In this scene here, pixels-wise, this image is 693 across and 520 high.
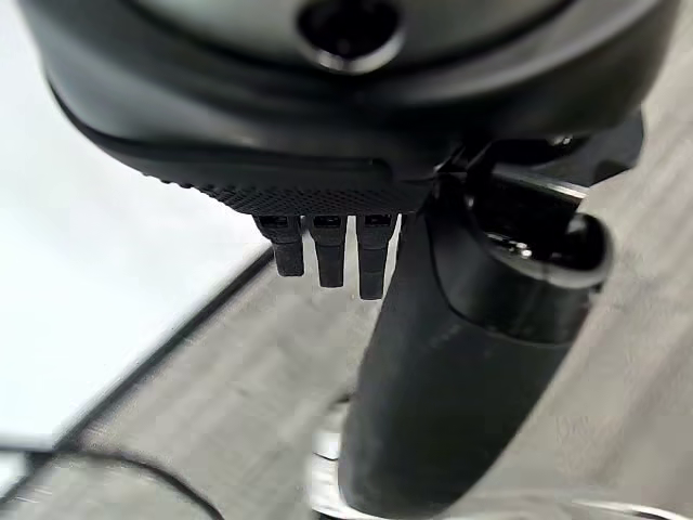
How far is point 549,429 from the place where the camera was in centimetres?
55.1

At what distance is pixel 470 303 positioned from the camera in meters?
0.06

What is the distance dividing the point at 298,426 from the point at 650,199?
2.692 feet

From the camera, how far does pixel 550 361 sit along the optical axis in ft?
0.21

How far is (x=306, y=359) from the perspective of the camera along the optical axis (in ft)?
1.93

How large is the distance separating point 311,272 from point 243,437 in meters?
0.30

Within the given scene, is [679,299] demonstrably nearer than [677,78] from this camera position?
Yes

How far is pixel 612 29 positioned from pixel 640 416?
0.73m

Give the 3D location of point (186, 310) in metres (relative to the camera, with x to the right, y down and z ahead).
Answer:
(-0.295, 0.064, 0.558)

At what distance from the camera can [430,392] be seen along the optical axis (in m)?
0.07

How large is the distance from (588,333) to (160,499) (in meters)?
0.78

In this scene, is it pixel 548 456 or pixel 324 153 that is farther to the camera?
pixel 548 456

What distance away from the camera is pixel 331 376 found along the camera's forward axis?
0.58 m

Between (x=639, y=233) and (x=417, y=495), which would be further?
(x=639, y=233)

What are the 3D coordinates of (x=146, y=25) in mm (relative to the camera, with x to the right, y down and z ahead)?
(-27, -31, 41)

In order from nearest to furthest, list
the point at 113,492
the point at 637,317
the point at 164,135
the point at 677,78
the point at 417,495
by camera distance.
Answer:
1. the point at 164,135
2. the point at 417,495
3. the point at 113,492
4. the point at 637,317
5. the point at 677,78

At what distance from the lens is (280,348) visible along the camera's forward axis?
594mm

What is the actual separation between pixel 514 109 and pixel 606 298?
72.0 cm

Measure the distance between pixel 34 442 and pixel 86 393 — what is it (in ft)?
0.32

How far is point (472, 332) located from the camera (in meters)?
0.06

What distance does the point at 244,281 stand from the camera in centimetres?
62.2

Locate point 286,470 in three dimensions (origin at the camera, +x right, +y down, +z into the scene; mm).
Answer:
(-123, 324, 540)

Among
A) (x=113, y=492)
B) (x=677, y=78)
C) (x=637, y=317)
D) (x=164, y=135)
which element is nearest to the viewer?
(x=164, y=135)
